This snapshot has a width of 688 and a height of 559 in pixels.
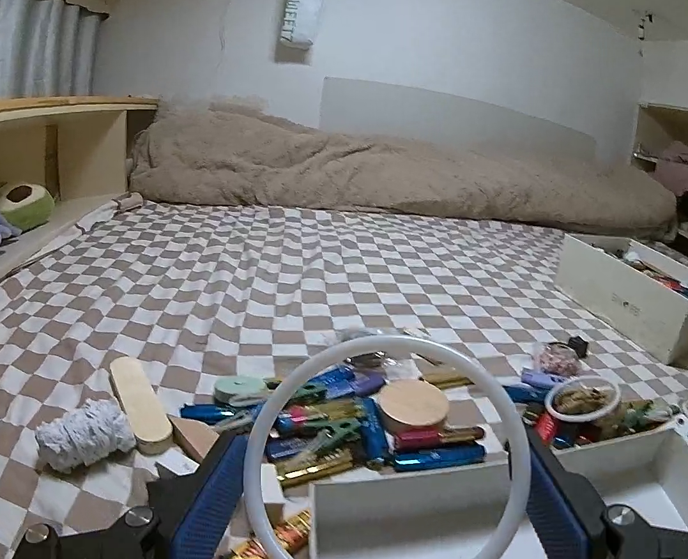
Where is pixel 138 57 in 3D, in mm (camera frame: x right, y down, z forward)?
(-763, -844, 1142)

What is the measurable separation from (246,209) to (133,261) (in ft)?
1.427

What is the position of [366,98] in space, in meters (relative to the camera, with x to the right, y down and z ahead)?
(0.068, -0.652, 1.301)

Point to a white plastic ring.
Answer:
[253, 469]

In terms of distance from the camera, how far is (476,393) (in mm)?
387

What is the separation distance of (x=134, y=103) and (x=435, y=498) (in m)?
1.223

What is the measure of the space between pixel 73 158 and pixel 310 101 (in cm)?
80.8

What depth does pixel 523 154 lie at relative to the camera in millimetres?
1298

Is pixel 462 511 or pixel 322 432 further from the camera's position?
pixel 322 432

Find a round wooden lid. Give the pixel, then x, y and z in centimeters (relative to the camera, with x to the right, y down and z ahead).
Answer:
(415, 405), at (6.6, 11.6, 34.8)

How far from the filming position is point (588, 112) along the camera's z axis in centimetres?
135.3

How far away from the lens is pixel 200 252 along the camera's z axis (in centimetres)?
71.2

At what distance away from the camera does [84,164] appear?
95.1cm

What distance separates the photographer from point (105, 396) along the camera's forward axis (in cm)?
30.8

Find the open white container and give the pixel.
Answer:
(602, 462)

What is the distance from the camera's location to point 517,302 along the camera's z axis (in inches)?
24.61

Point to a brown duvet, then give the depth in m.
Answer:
(379, 175), 1.130 m

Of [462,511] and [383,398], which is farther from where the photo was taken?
[383,398]

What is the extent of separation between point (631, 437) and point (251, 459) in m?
0.289

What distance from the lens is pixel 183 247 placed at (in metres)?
0.723

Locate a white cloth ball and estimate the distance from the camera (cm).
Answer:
(82, 434), 22.4 cm

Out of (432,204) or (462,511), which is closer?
(462,511)
